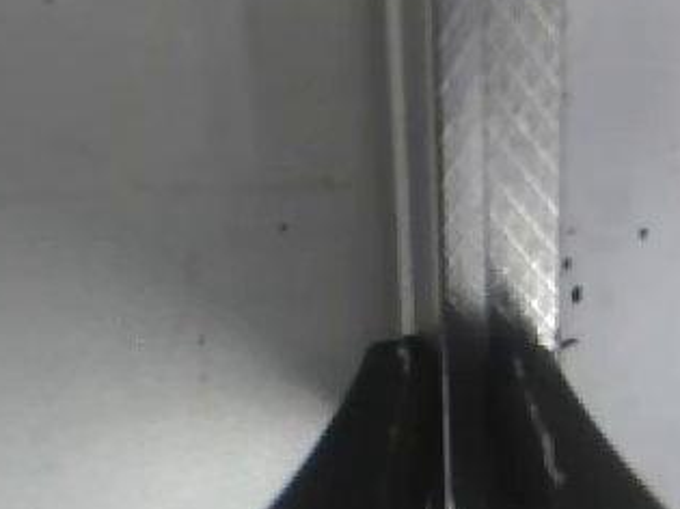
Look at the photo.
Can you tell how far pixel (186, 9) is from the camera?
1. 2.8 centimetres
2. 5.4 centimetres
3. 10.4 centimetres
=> 3
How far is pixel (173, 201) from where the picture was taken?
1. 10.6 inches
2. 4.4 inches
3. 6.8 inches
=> 2
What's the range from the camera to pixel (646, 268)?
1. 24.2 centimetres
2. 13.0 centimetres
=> 2
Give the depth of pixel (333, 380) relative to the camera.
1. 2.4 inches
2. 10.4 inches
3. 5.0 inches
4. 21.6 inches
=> 3
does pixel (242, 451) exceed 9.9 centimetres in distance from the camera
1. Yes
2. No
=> 1
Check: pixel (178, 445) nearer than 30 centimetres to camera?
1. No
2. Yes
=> 2
